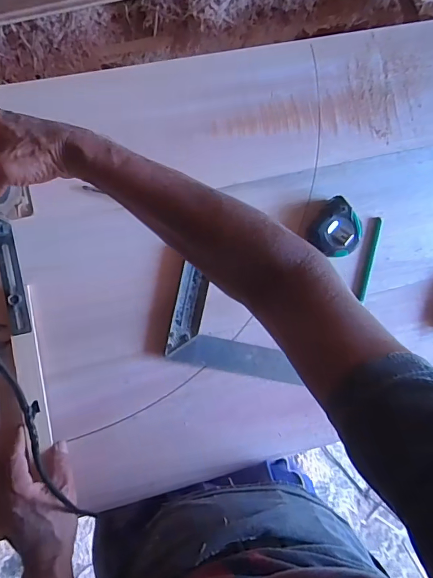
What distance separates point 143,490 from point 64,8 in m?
0.662

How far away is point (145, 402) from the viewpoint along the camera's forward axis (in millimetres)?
551

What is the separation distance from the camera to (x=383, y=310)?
2.043ft

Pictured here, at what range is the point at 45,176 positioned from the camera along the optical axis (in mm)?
355

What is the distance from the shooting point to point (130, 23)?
0.638 m

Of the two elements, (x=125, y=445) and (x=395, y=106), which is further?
(x=395, y=106)

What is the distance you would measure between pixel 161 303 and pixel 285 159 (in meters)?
0.265

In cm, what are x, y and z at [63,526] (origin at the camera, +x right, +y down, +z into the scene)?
(-17.0, 25.7, 45.4)

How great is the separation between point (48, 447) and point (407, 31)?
74.3 centimetres

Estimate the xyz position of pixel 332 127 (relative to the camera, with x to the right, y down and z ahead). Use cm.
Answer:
(16.3, -23.5, 59.5)

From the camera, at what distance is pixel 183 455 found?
0.564 meters

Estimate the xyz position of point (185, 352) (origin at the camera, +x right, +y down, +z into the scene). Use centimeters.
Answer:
(-4.6, 8.3, 55.9)

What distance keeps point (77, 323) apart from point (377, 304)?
42.1 centimetres

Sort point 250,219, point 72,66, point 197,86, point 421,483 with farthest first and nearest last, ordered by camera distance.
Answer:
point 72,66
point 197,86
point 250,219
point 421,483

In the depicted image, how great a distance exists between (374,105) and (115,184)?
44.0cm

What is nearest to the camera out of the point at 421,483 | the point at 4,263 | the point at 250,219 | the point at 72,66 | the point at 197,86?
the point at 421,483

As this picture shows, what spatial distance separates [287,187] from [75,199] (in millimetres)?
292

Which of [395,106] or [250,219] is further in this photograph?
[395,106]

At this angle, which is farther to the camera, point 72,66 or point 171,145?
point 72,66

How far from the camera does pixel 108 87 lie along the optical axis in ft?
1.706

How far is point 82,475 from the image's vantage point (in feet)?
1.702

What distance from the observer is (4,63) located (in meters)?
0.601

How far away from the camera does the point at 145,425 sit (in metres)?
0.553
